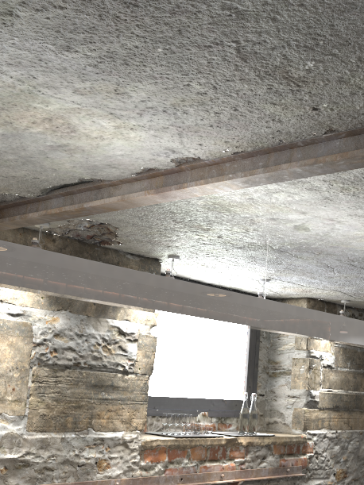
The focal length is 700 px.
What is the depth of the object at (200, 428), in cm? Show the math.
Endpoints: (184, 428), (212, 428)
Real size ≈ 19.4 cm
Size in the image = 212 − 184 = 28 px
Depth = focal length × real size / size in the image = 700 × 19.4 / 28 = 485.0 cm
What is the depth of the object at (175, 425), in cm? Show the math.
Endpoints: (162, 424), (192, 424)
Real size ≈ 19.3 cm
Size in the image = 192 − 162 = 30 px
Depth = focal length × real size / size in the image = 700 × 19.3 / 30 = 450.3 cm
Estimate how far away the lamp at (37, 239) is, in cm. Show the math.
Endpoints: (43, 224), (36, 247)
Real size ≈ 12.2 cm
Size in the image = √((43 − 36)² + (247 − 224)²) = 24 px
Depth = focal length × real size / size in the image = 700 × 12.2 / 24 = 355.8 cm
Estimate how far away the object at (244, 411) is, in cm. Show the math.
Endpoints: (245, 392), (243, 434)
Real size ≈ 29.4 cm
Size in the image = √((245 − 243)² + (434 − 392)²) = 42 px
Depth = focal length × real size / size in the image = 700 × 29.4 / 42 = 490.0 cm
